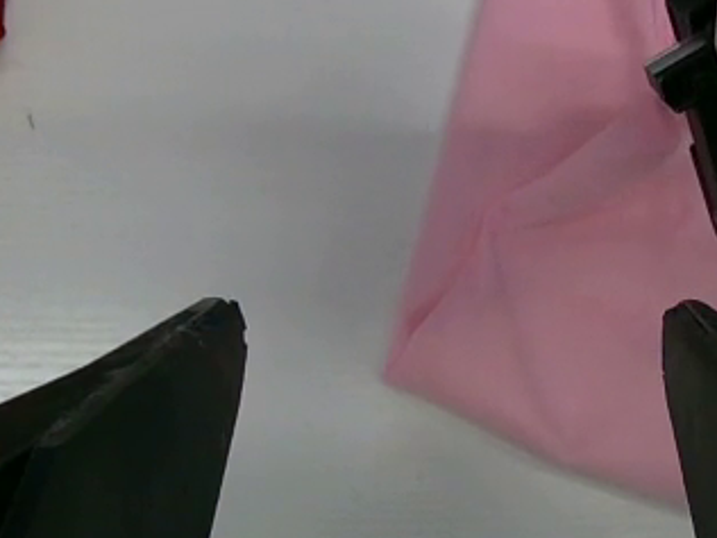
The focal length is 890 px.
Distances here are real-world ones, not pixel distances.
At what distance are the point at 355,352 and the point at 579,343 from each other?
10.2cm

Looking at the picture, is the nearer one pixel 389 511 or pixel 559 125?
pixel 389 511

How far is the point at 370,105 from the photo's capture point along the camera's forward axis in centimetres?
40.5

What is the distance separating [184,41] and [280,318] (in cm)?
12.7

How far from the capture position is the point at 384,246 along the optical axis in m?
0.39

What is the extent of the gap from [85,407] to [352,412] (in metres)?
0.28

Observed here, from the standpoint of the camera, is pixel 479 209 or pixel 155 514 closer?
pixel 155 514

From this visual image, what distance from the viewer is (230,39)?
0.40m

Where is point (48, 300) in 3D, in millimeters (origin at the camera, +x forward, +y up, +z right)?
(364, -12, -118)

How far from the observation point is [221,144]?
15.28 inches

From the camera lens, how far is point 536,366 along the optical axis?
1.278 feet

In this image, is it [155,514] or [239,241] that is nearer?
[155,514]

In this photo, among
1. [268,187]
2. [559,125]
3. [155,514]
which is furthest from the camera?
[559,125]

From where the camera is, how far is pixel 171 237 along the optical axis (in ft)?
1.24

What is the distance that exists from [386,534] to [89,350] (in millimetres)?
138

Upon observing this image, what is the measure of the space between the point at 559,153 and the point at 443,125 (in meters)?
0.06

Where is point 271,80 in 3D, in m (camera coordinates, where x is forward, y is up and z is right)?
(0.398, 0.083, -0.038)

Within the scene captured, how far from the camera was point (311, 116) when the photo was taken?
39.8 cm

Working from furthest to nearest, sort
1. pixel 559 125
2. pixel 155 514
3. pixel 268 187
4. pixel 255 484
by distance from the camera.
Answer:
pixel 559 125 → pixel 268 187 → pixel 255 484 → pixel 155 514

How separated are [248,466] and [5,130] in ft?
0.54

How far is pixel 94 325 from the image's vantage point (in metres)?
0.36

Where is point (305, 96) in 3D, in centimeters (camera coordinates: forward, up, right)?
(39.9, 7.7, -2.3)

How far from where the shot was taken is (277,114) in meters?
0.40
